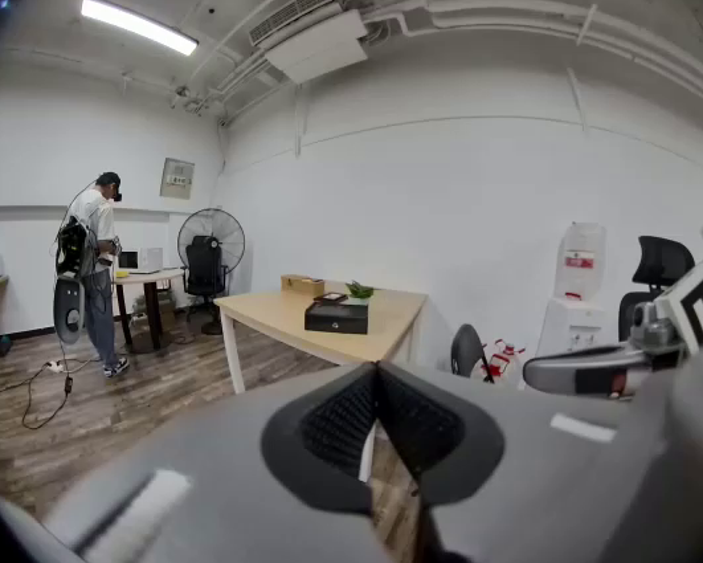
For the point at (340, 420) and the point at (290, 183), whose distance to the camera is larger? The point at (290, 183).
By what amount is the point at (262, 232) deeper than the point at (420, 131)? 0.96 metres.
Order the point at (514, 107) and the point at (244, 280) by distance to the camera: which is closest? The point at (514, 107).
